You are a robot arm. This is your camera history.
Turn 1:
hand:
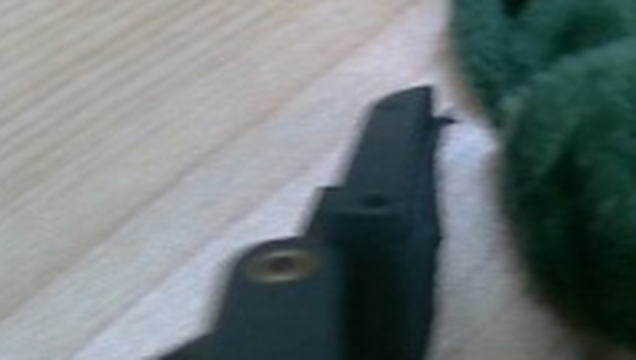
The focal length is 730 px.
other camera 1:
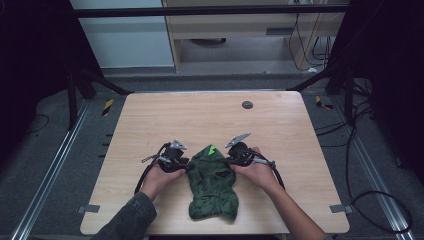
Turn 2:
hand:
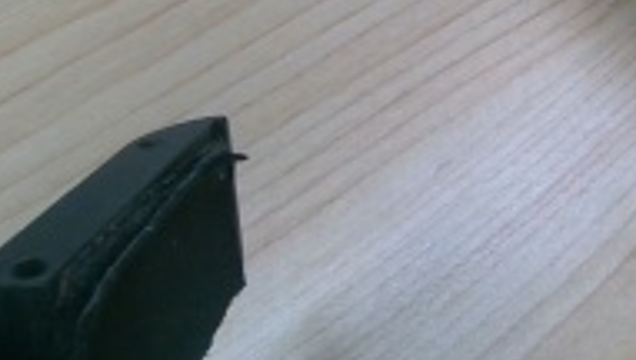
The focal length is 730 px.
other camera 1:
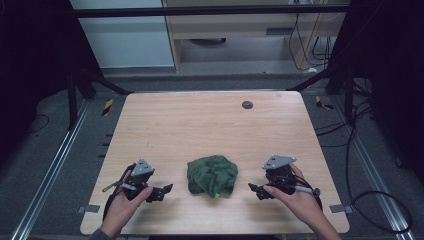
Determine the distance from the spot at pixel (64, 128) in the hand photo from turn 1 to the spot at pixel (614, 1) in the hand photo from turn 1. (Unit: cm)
8.5

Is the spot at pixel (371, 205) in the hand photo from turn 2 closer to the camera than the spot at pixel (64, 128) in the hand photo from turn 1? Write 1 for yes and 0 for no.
0

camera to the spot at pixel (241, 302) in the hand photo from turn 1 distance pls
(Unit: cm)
6.8

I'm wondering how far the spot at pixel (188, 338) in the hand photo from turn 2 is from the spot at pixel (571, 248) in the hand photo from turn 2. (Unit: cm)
8.9

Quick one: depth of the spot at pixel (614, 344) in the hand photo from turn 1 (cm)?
10.4

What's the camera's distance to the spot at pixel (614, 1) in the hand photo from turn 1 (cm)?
9.8

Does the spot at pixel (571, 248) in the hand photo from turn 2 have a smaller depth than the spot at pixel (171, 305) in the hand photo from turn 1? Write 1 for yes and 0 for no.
0

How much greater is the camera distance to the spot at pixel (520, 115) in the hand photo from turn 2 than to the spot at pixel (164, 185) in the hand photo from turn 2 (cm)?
7.8

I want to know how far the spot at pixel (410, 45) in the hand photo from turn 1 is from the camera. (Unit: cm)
11.9

